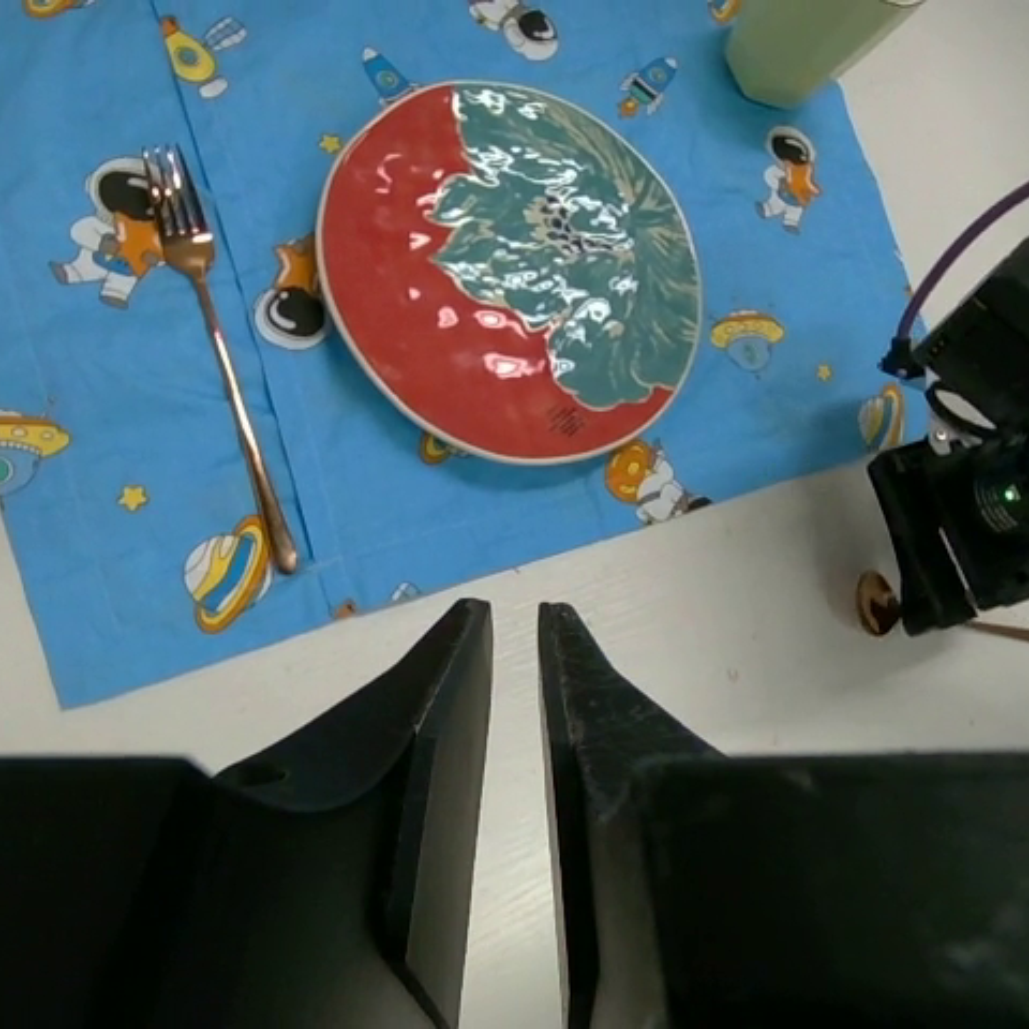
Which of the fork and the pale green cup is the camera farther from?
the pale green cup

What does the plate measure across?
21.3 centimeters

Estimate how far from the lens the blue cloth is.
39.6 centimeters

